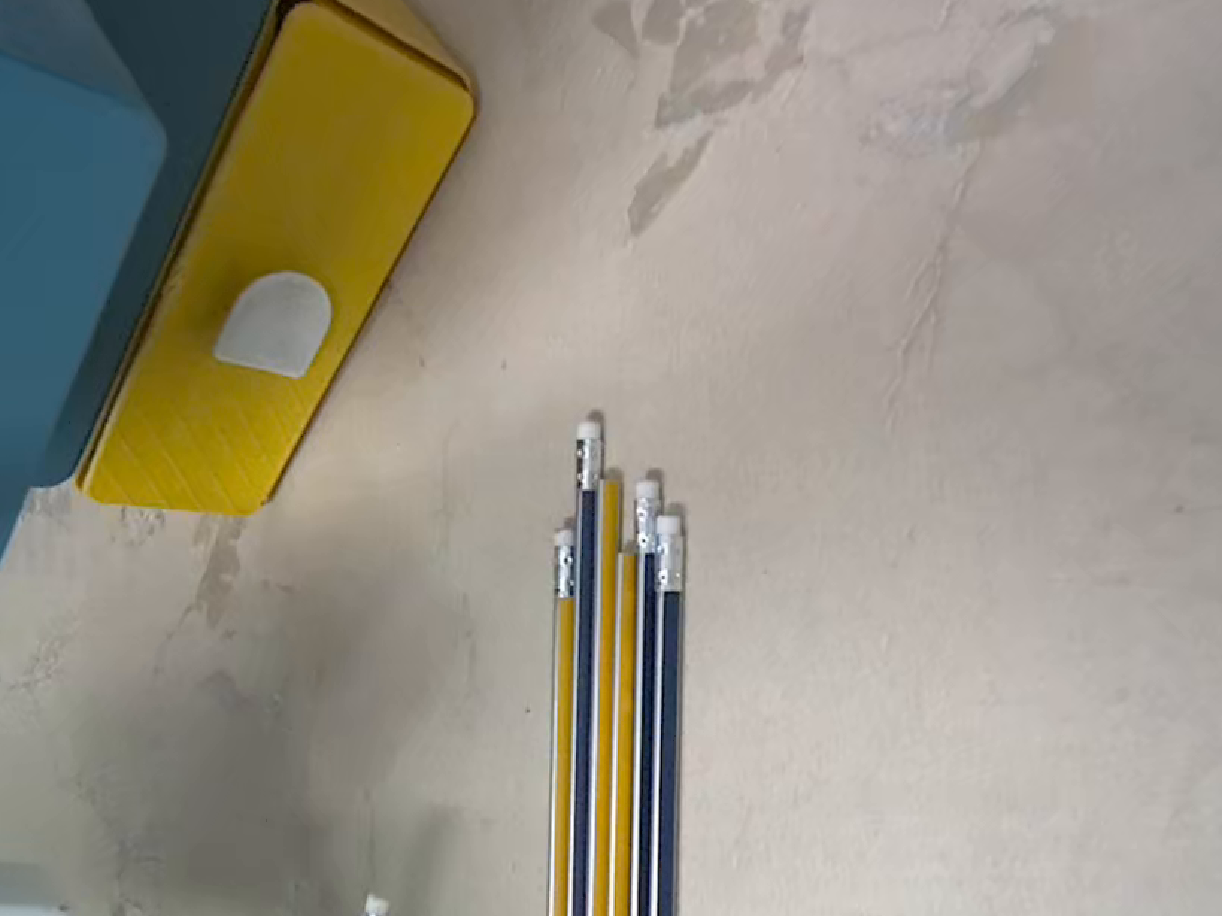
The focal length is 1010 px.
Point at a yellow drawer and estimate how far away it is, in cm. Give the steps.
Pixel: (354, 117)
Opposite edges: (157, 506), (390, 40)
Apparent span = sqrt((390 - 157)^2 + (506 - 40)^2) = 521 px
Actual span: about 17.8 cm
Depth = focal length * actual span / apparent span = 1010 * 17.8 / 521 = 34.5 cm
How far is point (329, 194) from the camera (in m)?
0.33
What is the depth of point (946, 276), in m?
0.23
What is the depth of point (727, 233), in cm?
27.5
